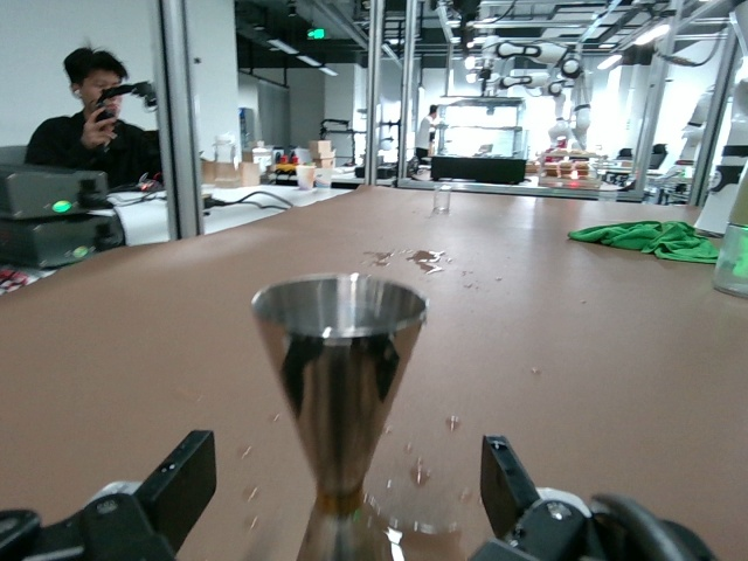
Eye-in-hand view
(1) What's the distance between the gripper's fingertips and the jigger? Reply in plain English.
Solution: Distance from the fingertips to the jigger: 2.3 inches.
